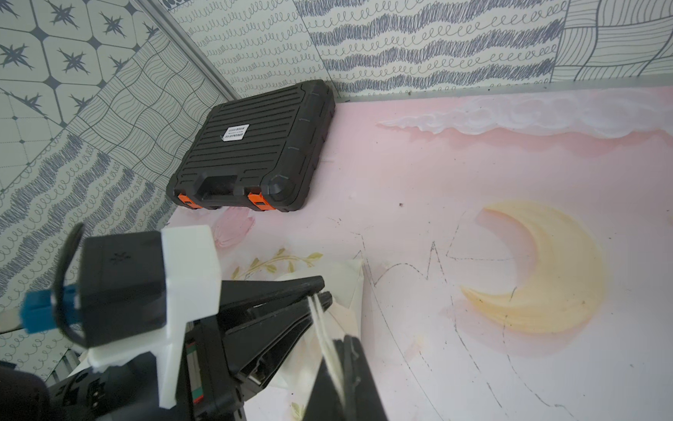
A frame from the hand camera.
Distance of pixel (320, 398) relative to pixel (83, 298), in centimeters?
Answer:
9.1 centimeters
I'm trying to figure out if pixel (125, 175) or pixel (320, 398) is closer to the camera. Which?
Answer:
pixel (320, 398)
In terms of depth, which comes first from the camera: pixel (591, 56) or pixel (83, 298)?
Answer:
pixel (83, 298)
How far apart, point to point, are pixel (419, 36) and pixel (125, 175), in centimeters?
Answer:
72.8 centimeters
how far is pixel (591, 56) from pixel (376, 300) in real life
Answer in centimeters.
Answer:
44.9 centimeters
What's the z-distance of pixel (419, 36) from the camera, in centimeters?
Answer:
43.4 centimeters
